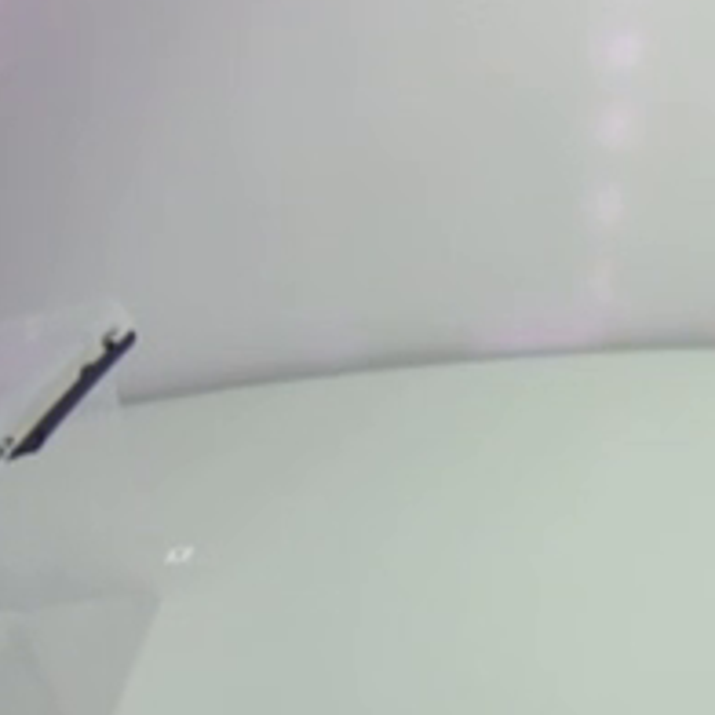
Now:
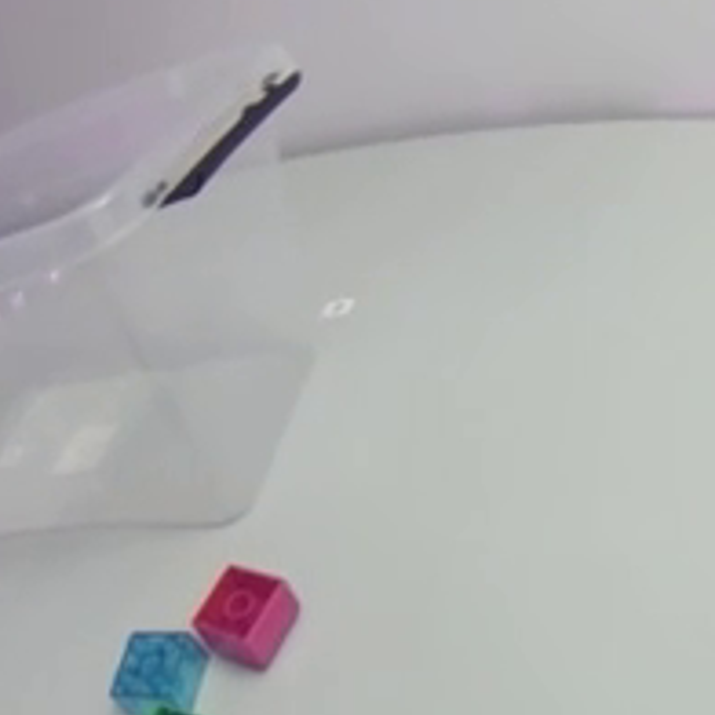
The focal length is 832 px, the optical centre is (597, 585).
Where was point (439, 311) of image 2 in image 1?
[271, 557]
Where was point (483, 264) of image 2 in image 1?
[313, 510]
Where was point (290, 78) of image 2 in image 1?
[126, 336]
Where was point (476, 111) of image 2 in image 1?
[313, 356]
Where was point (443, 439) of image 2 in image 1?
[273, 680]
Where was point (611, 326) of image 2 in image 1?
[427, 567]
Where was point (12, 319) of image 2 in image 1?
out of view
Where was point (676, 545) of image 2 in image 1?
out of view
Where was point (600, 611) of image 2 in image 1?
out of view
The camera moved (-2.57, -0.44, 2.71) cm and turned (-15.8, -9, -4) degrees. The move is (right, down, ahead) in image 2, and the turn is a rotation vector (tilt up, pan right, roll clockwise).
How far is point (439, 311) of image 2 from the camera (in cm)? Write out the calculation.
Match in image 1: (271, 557)
Lens distortion: too large to triangulate
Depth by eye ≈ 45.2 cm
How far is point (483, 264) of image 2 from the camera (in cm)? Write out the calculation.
Match in image 1: (313, 510)
Lens distortion: too large to triangulate
Depth by eye ≈ 47.9 cm
